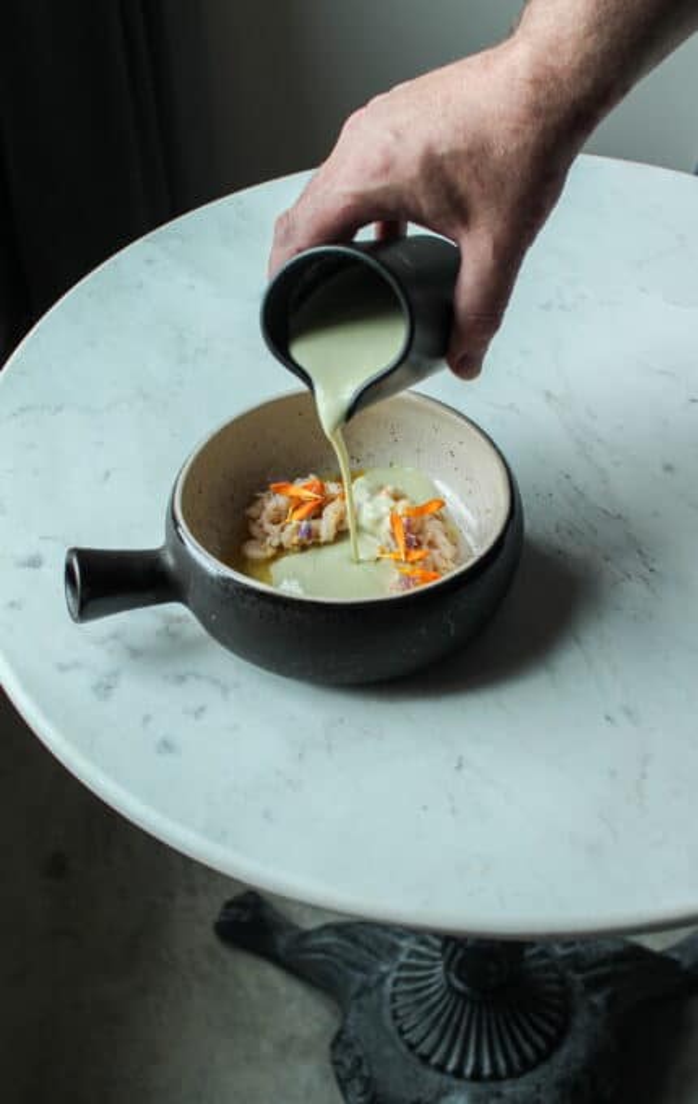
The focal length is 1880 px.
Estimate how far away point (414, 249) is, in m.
0.80
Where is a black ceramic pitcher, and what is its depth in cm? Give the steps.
Position in the image: (409, 286)
Edge pixels: (262, 307), (452, 301)
Size in pixels = sqrt((452 - 262)^2 + (307 - 301)^2) = 190 px
Actual size: about 8.2 cm
Depth = focal length * actual size / size in pixels = 1880 * 8.2 / 190 = 81.1 cm
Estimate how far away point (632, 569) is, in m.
0.85
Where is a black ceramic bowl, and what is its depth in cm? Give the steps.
Position in the image: (318, 619)
Edge pixels: (65, 577), (520, 518)
Size in pixels = sqrt((520 - 65)^2 + (577 - 518)^2) = 459 px
Actual size: about 19.4 cm
Depth = focal length * actual size / size in pixels = 1880 * 19.4 / 459 = 79.5 cm
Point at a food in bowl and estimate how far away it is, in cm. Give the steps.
Position in the image: (323, 536)
Edge pixels: (244, 543), (460, 533)
Size in pixels = sqrt((460 - 244)^2 + (543 - 533)^2) = 216 px
Actual size: about 9.9 cm
Depth = focal length * actual size / size in pixels = 1880 * 9.9 / 216 = 86.2 cm
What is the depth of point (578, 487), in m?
0.90
